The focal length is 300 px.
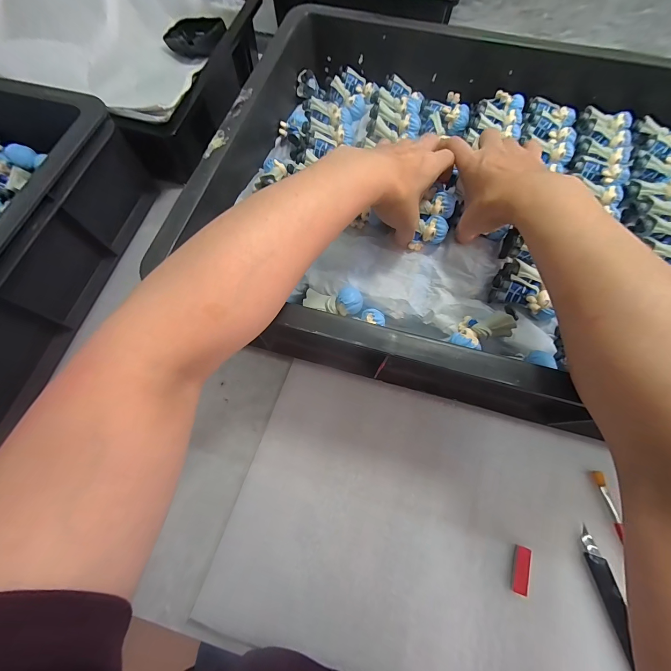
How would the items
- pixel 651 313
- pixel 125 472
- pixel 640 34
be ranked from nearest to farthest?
pixel 125 472, pixel 651 313, pixel 640 34

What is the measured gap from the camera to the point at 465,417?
1.062 feet

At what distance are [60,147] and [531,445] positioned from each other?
0.549 m

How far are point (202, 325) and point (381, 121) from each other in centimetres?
33.9

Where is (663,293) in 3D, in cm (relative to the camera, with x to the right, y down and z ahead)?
(17.4, -2.2, 16.0)

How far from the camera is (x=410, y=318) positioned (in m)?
0.303

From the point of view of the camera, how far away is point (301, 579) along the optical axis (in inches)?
10.83

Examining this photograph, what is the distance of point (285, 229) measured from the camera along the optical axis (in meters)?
0.183

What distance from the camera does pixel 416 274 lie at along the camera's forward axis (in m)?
0.319

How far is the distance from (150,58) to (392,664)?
2.634 feet

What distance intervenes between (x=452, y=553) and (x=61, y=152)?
1.758 ft

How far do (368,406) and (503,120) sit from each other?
1.254ft

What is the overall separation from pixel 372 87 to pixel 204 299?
1.389 feet

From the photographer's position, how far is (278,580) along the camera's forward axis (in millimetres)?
275

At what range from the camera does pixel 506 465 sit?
0.999ft

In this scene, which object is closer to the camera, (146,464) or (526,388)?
(146,464)

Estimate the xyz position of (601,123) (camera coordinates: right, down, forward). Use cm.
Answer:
(31.7, -25.3, 36.0)

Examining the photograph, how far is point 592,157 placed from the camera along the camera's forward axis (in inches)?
13.81

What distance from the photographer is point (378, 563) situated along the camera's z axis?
0.281 metres

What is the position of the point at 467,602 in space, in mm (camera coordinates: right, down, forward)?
(119, 239, 271)

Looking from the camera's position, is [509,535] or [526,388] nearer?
[526,388]

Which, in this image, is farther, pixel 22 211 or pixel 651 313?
pixel 22 211

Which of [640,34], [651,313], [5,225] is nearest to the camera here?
[651,313]
